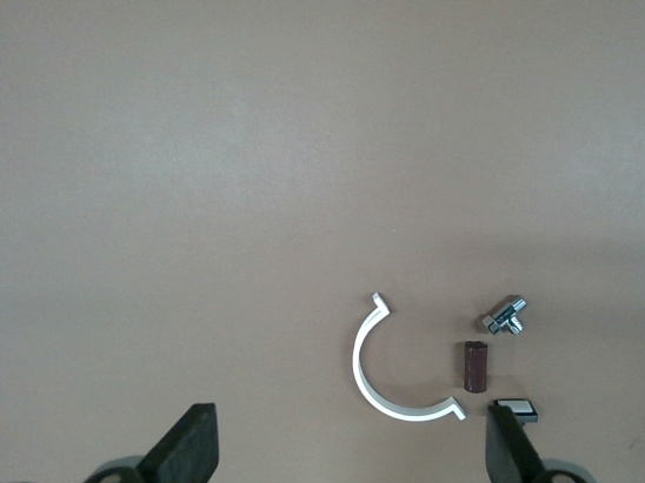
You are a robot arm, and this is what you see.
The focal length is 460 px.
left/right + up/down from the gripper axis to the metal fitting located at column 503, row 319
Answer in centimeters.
right: 16.5 cm and down: 5.0 cm
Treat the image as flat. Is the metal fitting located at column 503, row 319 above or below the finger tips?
above
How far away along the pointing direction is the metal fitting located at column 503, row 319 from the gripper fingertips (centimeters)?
roughly 41.2 cm
